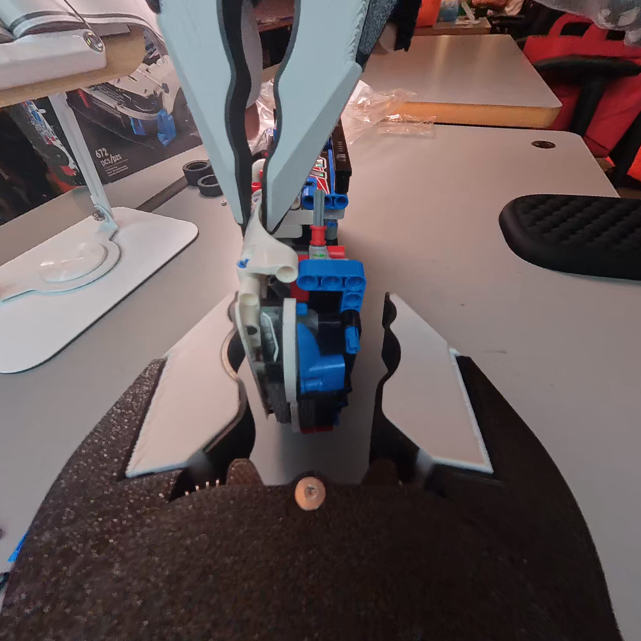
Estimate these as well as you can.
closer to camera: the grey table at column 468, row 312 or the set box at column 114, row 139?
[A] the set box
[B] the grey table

B

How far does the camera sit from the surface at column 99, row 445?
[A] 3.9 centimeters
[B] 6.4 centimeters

B

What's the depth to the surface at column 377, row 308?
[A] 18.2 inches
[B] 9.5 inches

B

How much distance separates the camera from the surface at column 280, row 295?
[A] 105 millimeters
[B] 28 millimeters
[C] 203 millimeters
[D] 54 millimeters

A

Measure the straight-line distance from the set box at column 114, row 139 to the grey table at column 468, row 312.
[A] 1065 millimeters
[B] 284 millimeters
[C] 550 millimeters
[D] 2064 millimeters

C

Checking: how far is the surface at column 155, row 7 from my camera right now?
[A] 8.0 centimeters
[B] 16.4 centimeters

A

